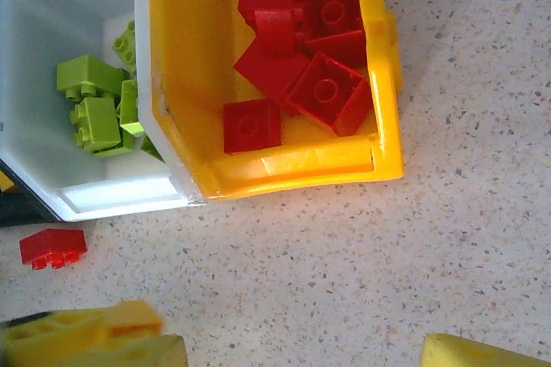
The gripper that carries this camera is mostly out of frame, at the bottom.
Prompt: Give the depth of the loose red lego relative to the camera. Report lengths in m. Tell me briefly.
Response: About 0.287 m.

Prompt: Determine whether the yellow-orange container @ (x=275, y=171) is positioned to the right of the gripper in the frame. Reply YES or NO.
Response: NO.

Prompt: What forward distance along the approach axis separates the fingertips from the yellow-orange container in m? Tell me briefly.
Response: Around 0.141 m to go.

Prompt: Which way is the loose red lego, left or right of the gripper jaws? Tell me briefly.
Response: My answer: left.

